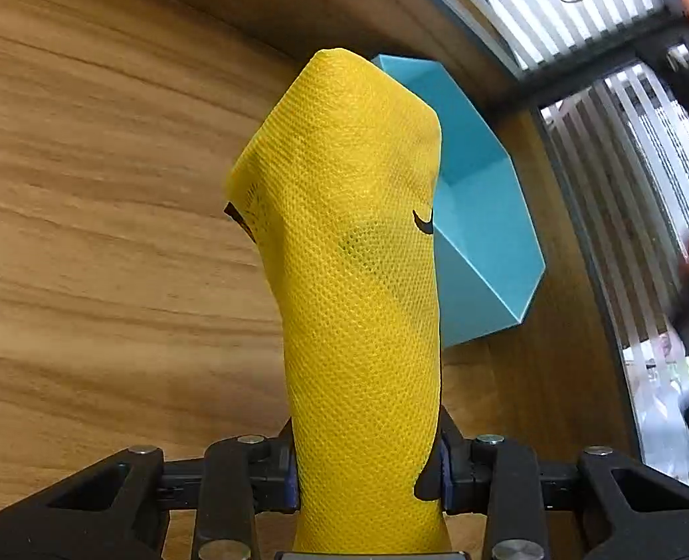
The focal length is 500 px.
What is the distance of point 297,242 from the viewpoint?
0.348 ft

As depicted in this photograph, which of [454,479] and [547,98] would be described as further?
[547,98]

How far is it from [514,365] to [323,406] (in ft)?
1.48

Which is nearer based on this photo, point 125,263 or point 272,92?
point 125,263

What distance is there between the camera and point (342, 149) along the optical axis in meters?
0.11

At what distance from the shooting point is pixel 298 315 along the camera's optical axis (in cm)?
10.6

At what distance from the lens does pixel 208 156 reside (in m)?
0.32

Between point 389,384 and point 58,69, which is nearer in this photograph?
point 389,384

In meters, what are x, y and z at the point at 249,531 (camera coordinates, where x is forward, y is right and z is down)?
(0.067, -0.015, 0.038)

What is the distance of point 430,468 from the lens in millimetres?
98

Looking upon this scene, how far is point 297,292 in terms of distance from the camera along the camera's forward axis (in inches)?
4.17

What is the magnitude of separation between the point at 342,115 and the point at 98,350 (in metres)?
0.18

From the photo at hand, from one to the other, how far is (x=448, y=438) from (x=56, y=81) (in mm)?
281

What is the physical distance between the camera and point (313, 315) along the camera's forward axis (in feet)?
0.34

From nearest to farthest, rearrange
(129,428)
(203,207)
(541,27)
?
1. (129,428)
2. (203,207)
3. (541,27)

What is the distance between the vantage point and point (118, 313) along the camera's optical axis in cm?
23.3

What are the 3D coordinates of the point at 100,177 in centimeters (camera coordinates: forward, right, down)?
(24.9, -13.6, -5.7)

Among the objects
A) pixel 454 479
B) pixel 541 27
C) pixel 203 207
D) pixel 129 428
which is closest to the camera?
pixel 454 479

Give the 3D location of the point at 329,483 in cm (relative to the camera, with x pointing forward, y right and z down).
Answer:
(9.6, -0.4, 4.1)

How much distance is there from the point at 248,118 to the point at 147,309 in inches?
7.00

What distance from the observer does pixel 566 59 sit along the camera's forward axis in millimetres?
451

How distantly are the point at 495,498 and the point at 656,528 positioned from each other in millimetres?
28

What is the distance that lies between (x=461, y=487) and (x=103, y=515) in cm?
6.8
